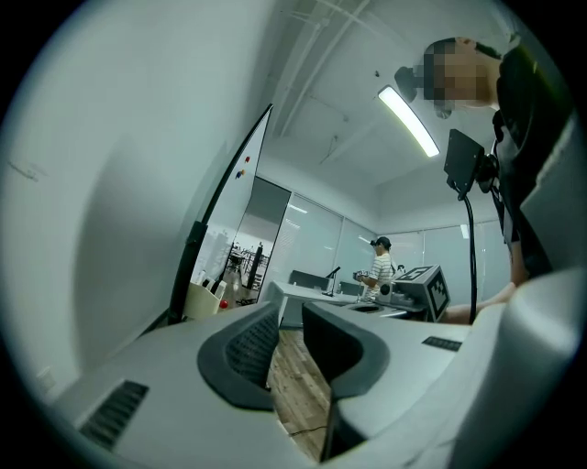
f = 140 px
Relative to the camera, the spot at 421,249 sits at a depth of 2.08 m.
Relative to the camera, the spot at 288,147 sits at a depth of 2.38 m.
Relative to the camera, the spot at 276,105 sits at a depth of 1.59 m.
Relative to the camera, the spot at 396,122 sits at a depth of 1.51 m.
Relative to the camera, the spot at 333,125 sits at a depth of 1.98 m.
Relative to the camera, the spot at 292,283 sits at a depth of 2.19 m.
